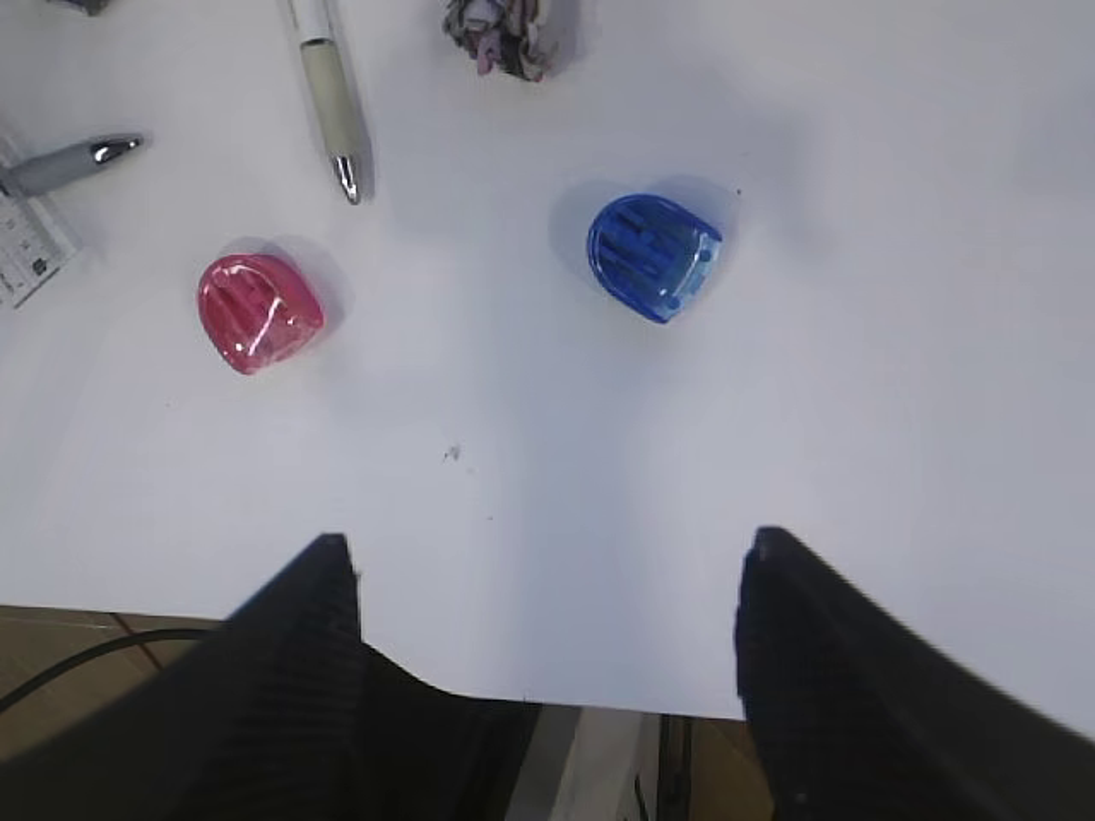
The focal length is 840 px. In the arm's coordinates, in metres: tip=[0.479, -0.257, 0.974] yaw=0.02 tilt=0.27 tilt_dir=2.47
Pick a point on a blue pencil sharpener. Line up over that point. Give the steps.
Blue pencil sharpener: pixel (652, 248)
Going straight down, the gripper lands at: (639, 323)
Error right in the picture ≈ 0.004 m
Error up in the picture ≈ 0.027 m
Picture right, in the arm's axes = (cos(yaw), sin(yaw)) = (cos(0.02), sin(0.02)) = (1.000, 0.020)
Picture up, in the arm's axes = (-sin(yaw), cos(yaw)) = (-0.020, 1.000)
Move = error right * picture right + error up * picture up = 0.004 * (1.000, 0.020) + 0.027 * (-0.020, 1.000) = (0.003, 0.027) m
New position = tip + move = (0.479, -0.257) + (0.003, 0.027) = (0.482, -0.230) m
Length of the move = sqrt(0.003^2 + 0.027^2) = 0.027 m
Lined up before the move (within 0.02 m)? 0.027 >= 0.02, so no
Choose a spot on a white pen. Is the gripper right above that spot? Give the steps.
White pen: pixel (336, 112)
Going straight down, the gripper lands at: (639, 323)
Error right in the picture ≈ -0.107 m
Error up in the picture ≈ 0.069 m
Picture right, in the arm's axes = (cos(yaw), sin(yaw)) = (cos(0.02), sin(0.02)) = (1.000, 0.020)
Picture up, in the arm's axes = (-sin(yaw), cos(yaw)) = (-0.020, 1.000)
Move = error right * picture right + error up * picture up = -0.107 * (1.000, 0.020) + 0.069 * (-0.020, 1.000) = (-0.108, 0.067) m
New position = tip + move = (0.479, -0.257) + (-0.108, 0.067) = (0.371, -0.190) m
Length of the move = sqrt((-0.108)^2 + 0.067^2) = 0.127 m
Lined up (within 0.02 m)? 0.127 >= 0.02, so no
